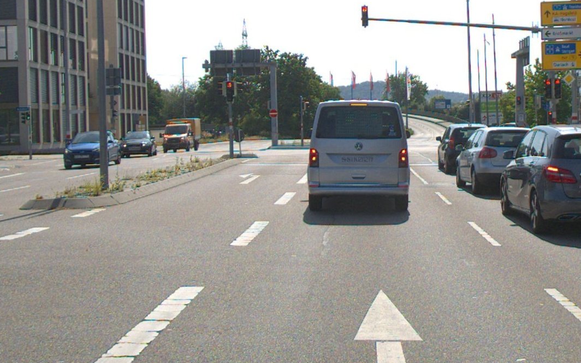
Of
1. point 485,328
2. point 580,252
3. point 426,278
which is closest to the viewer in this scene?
point 485,328

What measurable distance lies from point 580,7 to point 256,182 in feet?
62.6

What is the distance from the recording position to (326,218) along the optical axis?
15.0 metres

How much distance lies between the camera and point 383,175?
1557 centimetres

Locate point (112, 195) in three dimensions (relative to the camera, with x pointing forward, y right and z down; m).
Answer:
(18.12, -3.53, 0.26)

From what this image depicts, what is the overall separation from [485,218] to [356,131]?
2.73m

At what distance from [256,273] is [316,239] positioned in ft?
10.1

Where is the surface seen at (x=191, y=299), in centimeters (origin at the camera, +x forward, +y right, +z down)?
(800, -86, 99)

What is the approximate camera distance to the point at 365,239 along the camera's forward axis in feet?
39.8

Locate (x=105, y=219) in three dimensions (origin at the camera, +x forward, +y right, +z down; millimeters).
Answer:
(15118, -3063, 590)

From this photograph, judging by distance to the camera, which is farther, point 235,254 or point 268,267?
point 235,254

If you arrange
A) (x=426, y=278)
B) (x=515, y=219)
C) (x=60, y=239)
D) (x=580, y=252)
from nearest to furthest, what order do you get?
(x=426, y=278) → (x=580, y=252) → (x=60, y=239) → (x=515, y=219)

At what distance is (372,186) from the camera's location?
15555 millimetres

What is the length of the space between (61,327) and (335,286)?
2711 millimetres

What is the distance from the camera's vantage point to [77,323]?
7.08 metres

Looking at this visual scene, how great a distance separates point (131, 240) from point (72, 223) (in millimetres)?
2511

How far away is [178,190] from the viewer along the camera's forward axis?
71.1ft

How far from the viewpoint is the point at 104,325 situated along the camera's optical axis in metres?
7.02

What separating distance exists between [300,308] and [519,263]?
11.3ft

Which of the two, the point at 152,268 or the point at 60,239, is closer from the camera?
the point at 152,268

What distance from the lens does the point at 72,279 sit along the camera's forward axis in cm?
923

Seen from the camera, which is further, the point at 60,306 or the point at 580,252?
the point at 580,252

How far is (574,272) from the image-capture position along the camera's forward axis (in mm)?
9199
